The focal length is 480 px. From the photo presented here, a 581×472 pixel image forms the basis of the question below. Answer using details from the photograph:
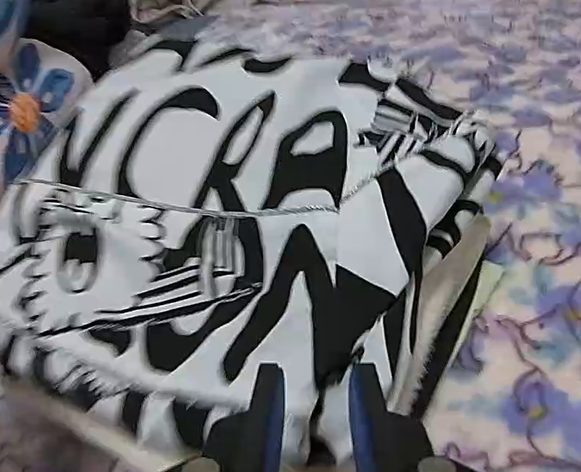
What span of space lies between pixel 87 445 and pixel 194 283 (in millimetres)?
196

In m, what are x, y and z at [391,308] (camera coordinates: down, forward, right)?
(0.030, 0.190, 0.041)

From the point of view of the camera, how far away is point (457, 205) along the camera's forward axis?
236 millimetres

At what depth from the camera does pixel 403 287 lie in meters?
0.195

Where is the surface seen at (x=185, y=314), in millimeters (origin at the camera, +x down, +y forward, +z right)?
(36, 219, -50)

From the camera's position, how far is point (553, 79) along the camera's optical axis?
0.489 m

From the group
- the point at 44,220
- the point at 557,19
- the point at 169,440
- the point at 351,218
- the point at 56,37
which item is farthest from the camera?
the point at 56,37

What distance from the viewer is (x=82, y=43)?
0.822 metres

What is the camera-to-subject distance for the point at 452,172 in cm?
23.3

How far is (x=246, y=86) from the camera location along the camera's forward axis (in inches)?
11.88

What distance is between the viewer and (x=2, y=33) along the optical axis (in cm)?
56.8

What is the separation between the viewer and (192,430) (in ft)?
0.602

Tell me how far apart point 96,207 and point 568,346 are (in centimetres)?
30.6

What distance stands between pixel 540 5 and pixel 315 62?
2.115ft

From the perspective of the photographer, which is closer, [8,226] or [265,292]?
[265,292]

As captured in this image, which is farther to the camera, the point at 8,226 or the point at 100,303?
the point at 8,226

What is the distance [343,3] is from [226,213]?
0.801 metres

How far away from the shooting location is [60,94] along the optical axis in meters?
0.714

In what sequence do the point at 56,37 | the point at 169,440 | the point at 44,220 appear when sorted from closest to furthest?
the point at 169,440 < the point at 44,220 < the point at 56,37

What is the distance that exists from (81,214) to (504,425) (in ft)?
0.917

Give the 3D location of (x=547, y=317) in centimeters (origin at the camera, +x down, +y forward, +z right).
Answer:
(5.4, 28.4, 17.2)

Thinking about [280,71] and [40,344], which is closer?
[40,344]

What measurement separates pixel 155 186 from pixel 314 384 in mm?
158
